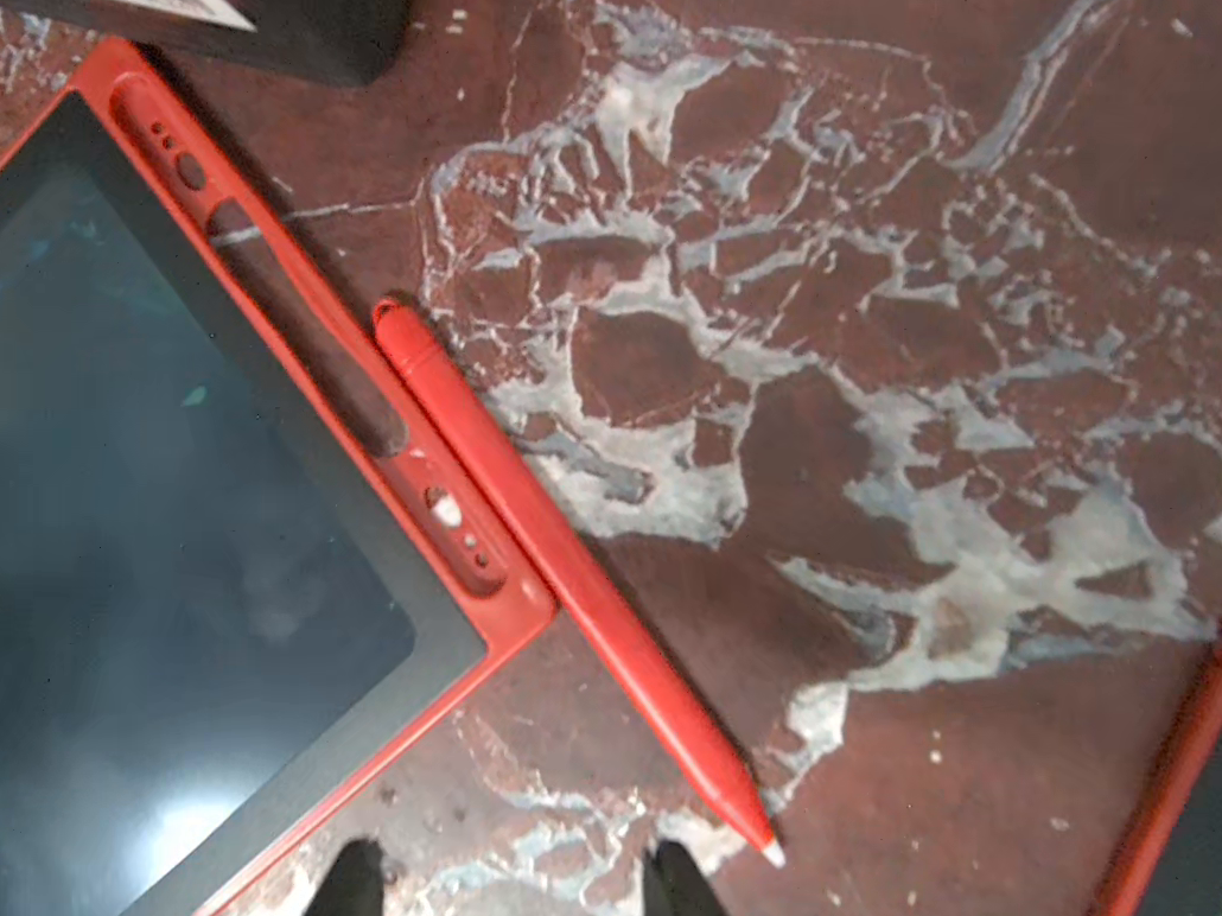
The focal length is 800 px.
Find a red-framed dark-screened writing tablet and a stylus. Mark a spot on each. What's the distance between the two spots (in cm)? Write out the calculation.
Red-framed dark-screened writing tablet: at (56, 612), depth ≈ 16.9 cm
Stylus: at (681, 722), depth ≈ 14.1 cm
Gap in the image plane ≈ 12.6 cm
Depth gap = 16.9 - 14.1 = 2.8 cm
Distance = √(gap in the image plane² + depth gap²) = √(12.6² + 2.8²) = 12.9 cm
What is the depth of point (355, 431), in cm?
15.8
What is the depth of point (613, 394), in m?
0.148
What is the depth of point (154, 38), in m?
0.154
